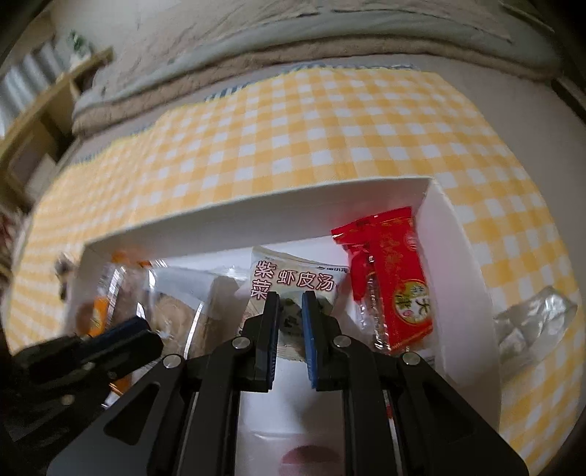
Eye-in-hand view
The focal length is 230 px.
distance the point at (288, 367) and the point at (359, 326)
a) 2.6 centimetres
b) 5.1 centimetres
b

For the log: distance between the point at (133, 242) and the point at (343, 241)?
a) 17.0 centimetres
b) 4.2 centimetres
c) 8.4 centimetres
a

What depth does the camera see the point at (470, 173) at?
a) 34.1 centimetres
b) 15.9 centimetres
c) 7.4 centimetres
b

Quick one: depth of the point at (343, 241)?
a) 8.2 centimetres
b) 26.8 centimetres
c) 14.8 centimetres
c

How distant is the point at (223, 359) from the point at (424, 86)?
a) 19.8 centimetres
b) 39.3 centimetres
b

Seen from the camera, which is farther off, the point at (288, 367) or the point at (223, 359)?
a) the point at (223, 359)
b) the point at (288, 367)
b

